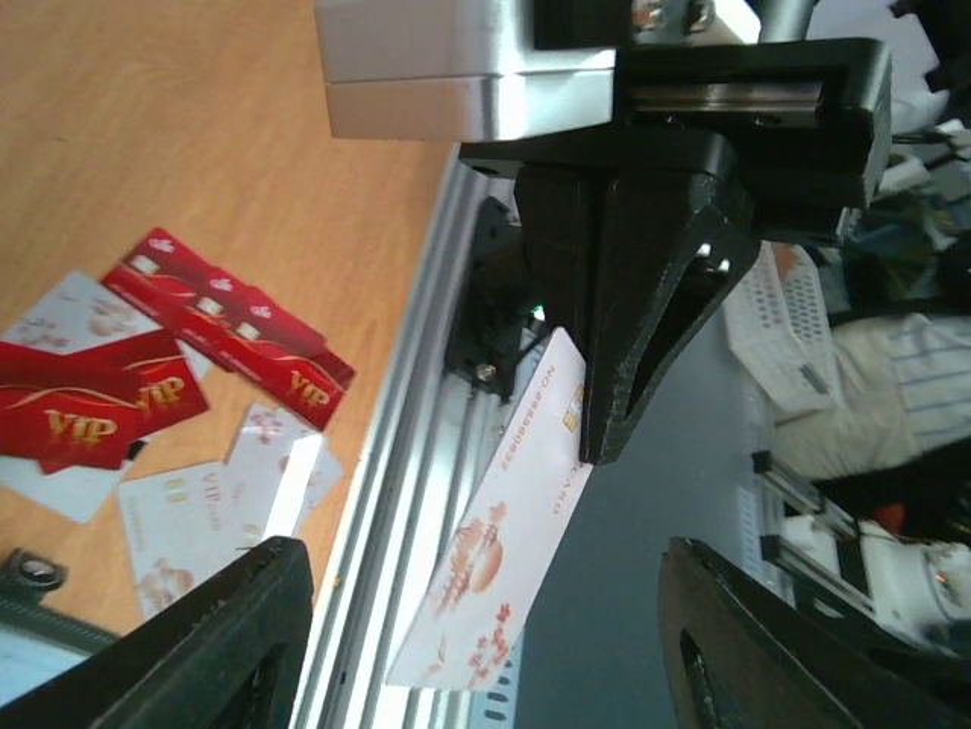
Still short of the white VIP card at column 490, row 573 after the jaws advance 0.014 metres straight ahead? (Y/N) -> Y
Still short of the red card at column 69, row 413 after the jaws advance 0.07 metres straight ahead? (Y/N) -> Y
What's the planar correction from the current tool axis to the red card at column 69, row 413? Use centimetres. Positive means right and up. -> [-20.8, -8.0]
